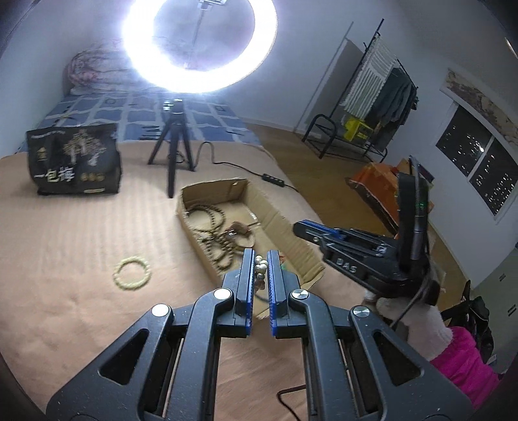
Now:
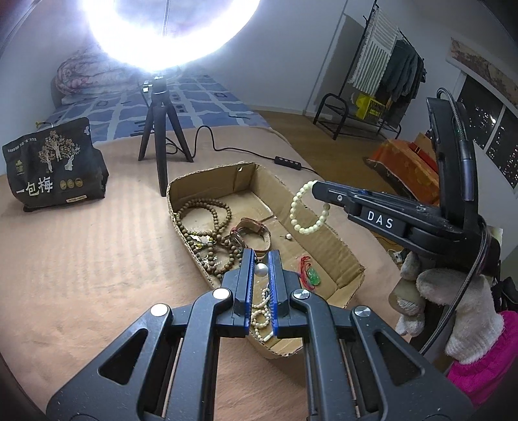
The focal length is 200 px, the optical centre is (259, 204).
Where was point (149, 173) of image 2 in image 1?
[157, 176]
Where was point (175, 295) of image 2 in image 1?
[180, 274]
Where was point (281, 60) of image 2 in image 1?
[279, 78]
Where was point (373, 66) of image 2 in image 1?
[366, 91]
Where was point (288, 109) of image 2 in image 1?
[280, 125]
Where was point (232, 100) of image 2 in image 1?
[229, 115]
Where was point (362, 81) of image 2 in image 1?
[353, 105]
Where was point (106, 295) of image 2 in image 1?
[121, 272]
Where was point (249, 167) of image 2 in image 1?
[242, 182]
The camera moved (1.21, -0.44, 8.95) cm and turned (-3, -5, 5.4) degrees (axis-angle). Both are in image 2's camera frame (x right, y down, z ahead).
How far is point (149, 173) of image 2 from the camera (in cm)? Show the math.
In image 1: (157, 176)
Lens distortion: too large to triangulate
Depth ~ 35.3 cm
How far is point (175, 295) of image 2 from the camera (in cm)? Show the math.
In image 1: (180, 274)
Lens distortion: too large to triangulate
Depth ~ 21.2 cm
